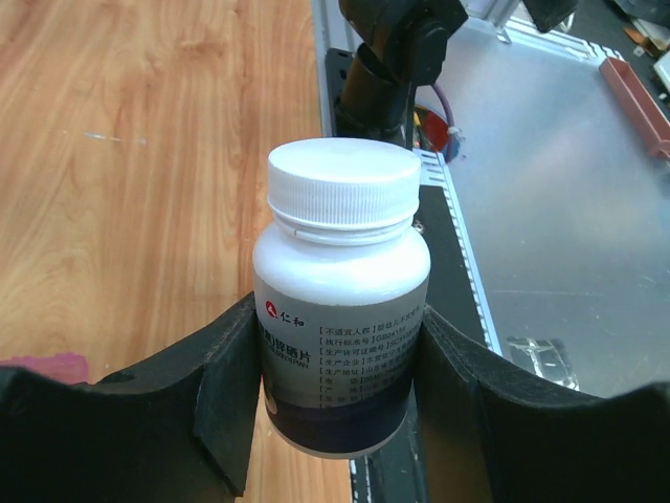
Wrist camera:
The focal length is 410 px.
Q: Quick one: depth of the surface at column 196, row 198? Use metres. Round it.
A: I'd estimate 0.30 m.
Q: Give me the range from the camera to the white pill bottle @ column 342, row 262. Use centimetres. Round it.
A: About 10 cm from the camera.
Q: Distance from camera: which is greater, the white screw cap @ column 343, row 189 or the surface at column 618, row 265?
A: The surface at column 618, row 265, I'd say.
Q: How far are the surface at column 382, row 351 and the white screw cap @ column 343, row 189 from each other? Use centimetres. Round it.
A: Somewhere around 4 cm.
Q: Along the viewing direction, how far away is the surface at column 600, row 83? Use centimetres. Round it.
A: Maybe 63 cm.
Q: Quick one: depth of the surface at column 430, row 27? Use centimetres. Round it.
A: It's about 28 cm away.
